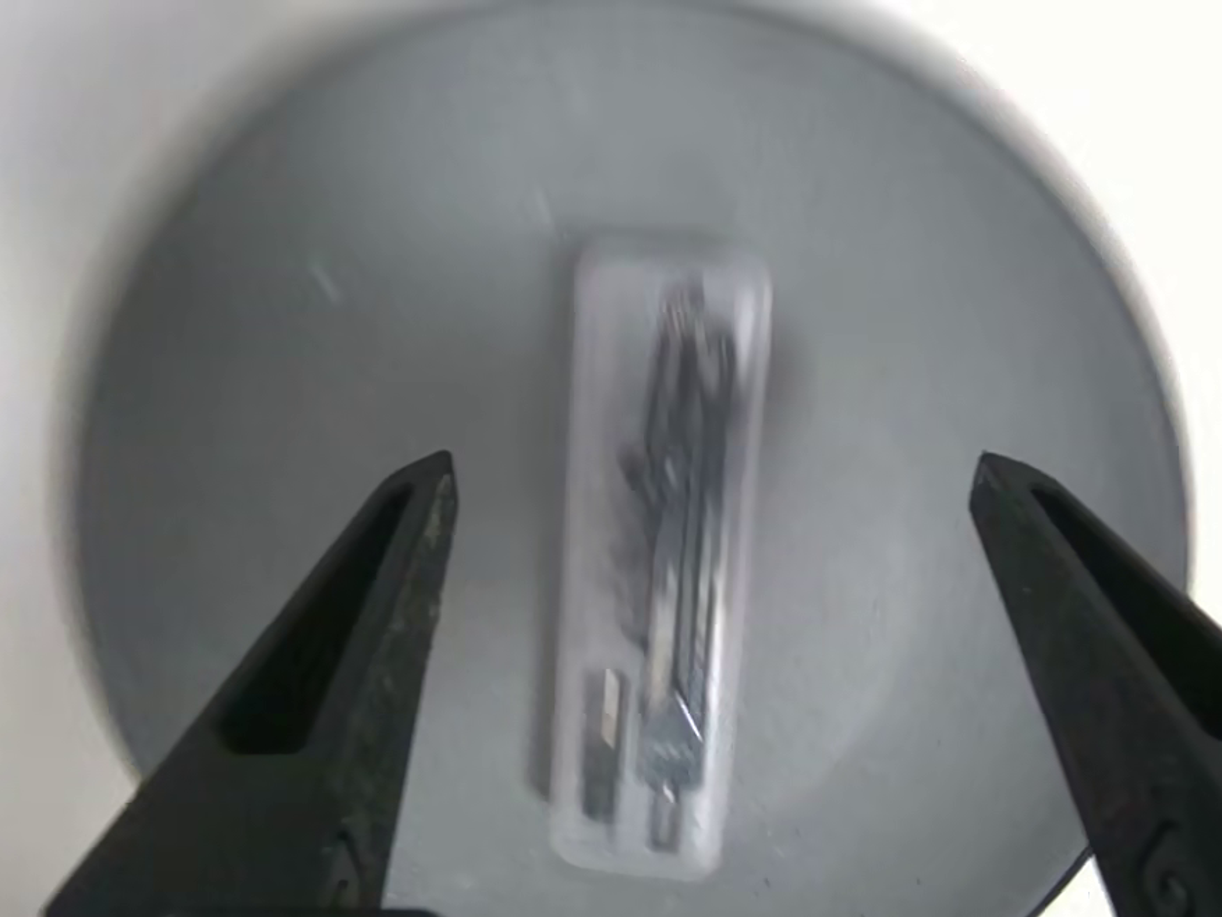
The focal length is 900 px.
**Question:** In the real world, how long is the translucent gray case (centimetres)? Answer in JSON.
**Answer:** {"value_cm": 13.9}

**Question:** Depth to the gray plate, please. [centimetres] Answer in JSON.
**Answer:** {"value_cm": 19.1}

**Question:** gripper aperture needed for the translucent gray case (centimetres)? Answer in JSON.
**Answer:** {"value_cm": 4.0}

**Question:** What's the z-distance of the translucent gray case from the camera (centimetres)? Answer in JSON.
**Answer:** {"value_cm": 19.1}

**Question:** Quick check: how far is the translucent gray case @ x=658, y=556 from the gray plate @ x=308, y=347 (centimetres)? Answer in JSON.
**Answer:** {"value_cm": 8.7}

